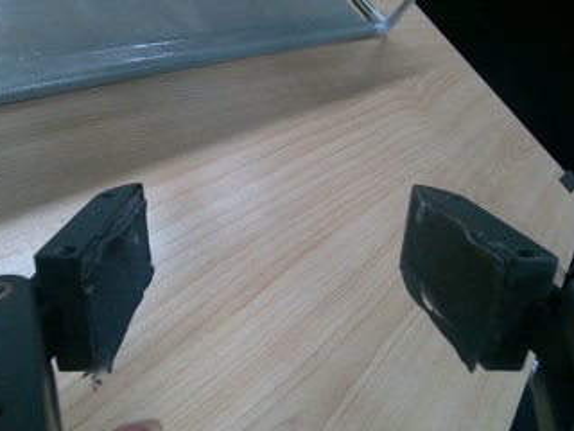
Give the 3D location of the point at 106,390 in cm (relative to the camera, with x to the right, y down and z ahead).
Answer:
(-6.9, 6.7, 14.3)

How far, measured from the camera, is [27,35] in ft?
0.637

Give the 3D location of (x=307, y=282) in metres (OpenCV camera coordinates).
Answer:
(0.011, 0.037, 0.218)

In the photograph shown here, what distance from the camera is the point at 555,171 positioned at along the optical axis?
50.5 centimetres

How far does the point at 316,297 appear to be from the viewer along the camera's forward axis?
0.217 meters

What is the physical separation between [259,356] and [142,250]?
0.105 m

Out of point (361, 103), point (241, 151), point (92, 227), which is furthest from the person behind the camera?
point (361, 103)

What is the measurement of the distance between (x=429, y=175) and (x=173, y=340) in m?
0.261

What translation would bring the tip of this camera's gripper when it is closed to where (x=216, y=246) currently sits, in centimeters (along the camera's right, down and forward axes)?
(-3.2, 2.1, 9.0)

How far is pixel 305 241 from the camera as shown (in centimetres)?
23.2

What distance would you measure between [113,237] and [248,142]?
0.175 m

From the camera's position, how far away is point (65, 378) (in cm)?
13.7

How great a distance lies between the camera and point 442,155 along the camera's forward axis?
0.373m

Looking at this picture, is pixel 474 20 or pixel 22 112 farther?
pixel 474 20

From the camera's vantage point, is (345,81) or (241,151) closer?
(241,151)

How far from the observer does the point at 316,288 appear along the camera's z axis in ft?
0.722

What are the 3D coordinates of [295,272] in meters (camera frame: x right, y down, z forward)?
(0.004, 0.031, 0.217)

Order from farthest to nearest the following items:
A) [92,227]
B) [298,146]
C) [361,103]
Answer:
[361,103]
[298,146]
[92,227]

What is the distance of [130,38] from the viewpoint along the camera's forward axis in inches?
9.13

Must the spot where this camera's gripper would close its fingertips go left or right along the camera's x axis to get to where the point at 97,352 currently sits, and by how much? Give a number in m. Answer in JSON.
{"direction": "left", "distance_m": 0.032}

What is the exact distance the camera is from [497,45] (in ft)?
1.867

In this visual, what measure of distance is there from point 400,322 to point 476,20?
511 mm

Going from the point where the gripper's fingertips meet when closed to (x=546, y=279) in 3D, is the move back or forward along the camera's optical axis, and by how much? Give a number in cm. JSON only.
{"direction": "back", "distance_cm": 3.2}

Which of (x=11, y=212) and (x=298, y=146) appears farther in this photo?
(x=298, y=146)

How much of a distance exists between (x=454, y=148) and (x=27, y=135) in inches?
14.18

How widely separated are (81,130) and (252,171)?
9.7cm

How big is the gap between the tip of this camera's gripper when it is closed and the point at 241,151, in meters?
0.138
